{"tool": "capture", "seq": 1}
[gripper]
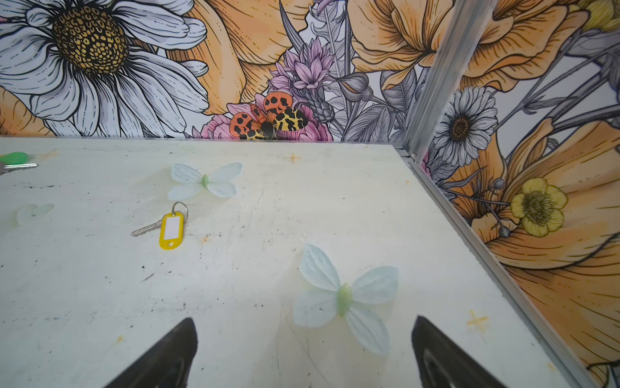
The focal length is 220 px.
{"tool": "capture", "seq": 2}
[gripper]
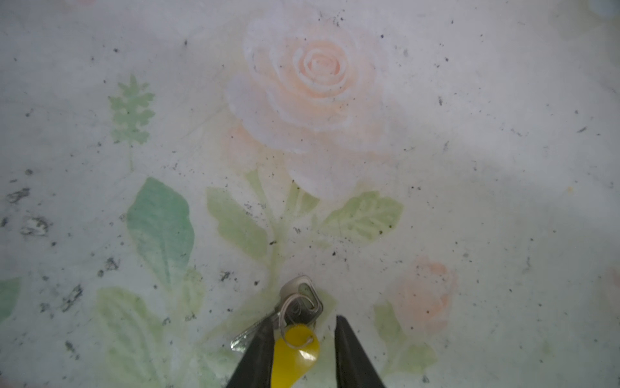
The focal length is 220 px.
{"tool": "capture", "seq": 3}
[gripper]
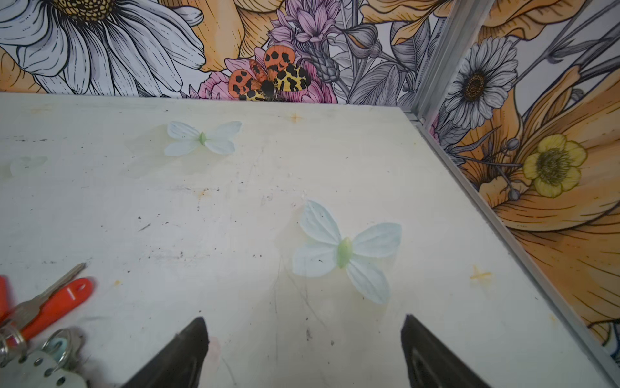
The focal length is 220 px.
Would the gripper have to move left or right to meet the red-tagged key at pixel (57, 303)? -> Left
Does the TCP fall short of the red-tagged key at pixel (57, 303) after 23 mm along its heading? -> Yep
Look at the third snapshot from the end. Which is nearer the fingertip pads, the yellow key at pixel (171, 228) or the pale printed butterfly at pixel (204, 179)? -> The yellow key
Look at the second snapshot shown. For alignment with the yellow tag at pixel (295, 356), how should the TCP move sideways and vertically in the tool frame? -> 3 mm to the left and 27 mm down
